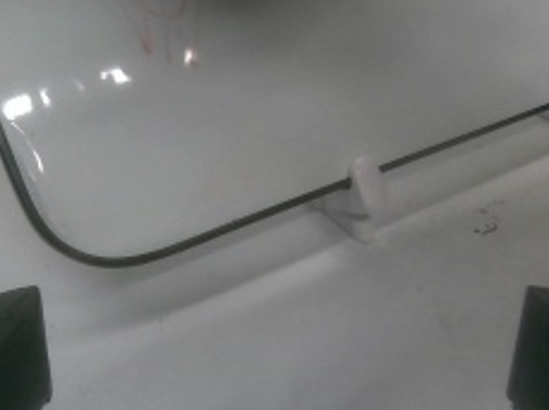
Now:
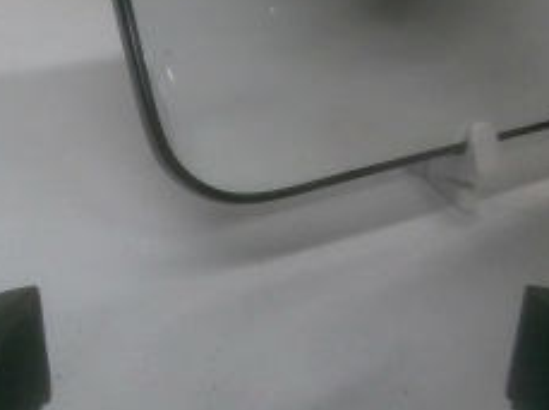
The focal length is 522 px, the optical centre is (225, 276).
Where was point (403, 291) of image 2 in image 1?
[303, 331]
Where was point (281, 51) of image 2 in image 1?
[149, 116]
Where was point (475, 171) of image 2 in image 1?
[362, 204]
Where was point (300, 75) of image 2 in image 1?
[172, 136]
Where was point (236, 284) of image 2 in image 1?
[136, 344]
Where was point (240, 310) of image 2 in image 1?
[140, 371]
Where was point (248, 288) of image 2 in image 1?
[148, 348]
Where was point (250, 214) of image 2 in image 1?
[151, 271]
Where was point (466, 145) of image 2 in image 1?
[350, 180]
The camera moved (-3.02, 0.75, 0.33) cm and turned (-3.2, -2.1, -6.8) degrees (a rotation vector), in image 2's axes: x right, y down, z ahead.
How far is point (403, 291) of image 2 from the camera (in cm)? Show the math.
Same point in image 1: (303, 331)
Lens distortion: small
Corrected for the turn = (303, 331) rotated by (3.2, 2.1, 6.8) degrees = (317, 312)
Parallax in x = 317 − 403 = -86 px
Pixels from centre = 317 − 225 = 92 px
Depth = (focal length × move right − pixels from centre × move ahead) ÷ parallax = (522 × (-3.02) − 92 × 0.33) ÷ (-86) = (-1576.44 − 30.36) ÷ (-86) = -1606.8 ÷ (-86) = 18.7 cm
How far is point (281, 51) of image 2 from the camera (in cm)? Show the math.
Same point in image 1: (149, 116)
Lens distortion: small
Corrected for the turn = (149, 116) rotated by (3.2, 2.1, 6.8) degrees = (189, 77)
Parallax in x = 189 − 281 = -92 px
Pixels from centre = 189 − 225 = -36 px
Depth = (focal length × move right − pixels from centre × move ahead) ÷ parallax = (522 × (-3.02) − (-36) × 0.33) ÷ (-92) = (-1576.44 − (-11.88)) ÷ (-92) = -1564.56 ÷ (-92) = 17.0 cm
